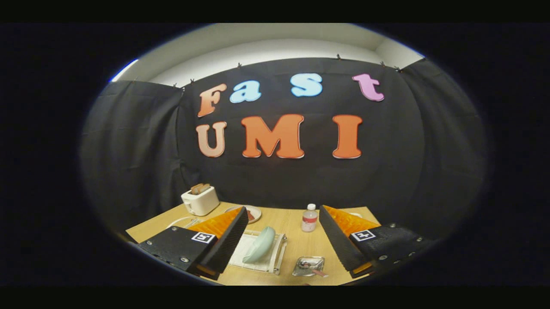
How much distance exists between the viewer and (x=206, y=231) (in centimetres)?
8.4

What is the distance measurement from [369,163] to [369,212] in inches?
12.07

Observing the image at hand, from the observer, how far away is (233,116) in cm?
78.0

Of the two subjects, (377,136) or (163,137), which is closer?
(377,136)

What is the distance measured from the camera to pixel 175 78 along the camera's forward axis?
3.029ft

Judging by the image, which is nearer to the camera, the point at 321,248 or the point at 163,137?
the point at 321,248

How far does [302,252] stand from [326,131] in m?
0.65

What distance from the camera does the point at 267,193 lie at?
0.82 meters

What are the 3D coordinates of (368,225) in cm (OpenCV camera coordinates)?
(7.3, 6.1, 8.6)

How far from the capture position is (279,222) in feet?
2.15

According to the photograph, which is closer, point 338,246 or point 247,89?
point 338,246

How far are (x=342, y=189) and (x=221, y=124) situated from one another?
0.84 meters

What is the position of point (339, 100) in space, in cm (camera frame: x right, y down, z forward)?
(31.3, -35.6, 62.6)

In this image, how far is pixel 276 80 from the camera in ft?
2.24

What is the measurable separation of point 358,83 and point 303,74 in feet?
1.03

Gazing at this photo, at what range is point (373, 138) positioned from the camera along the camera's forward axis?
617mm

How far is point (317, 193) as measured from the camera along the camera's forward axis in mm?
738
